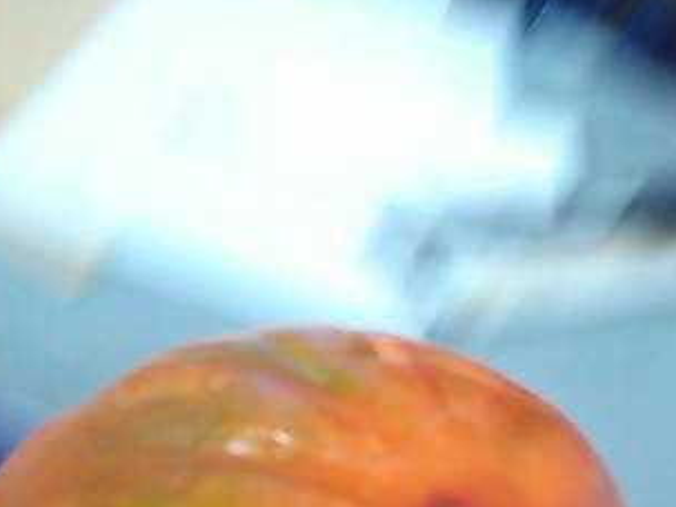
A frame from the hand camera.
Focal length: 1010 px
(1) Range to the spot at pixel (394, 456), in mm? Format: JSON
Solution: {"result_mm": 93}
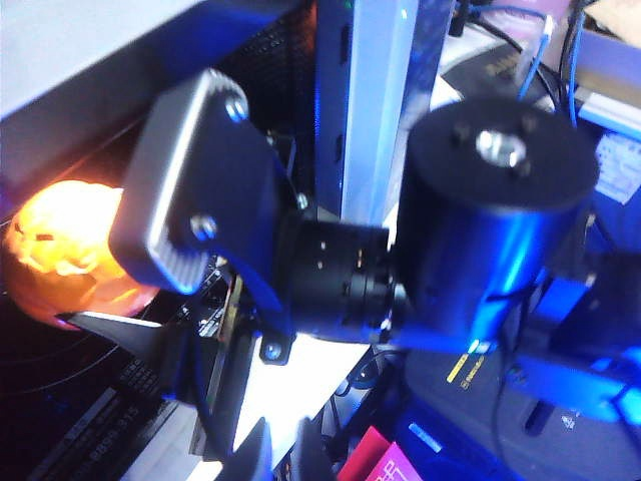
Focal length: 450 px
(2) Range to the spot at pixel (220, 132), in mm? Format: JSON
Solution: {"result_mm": 144}
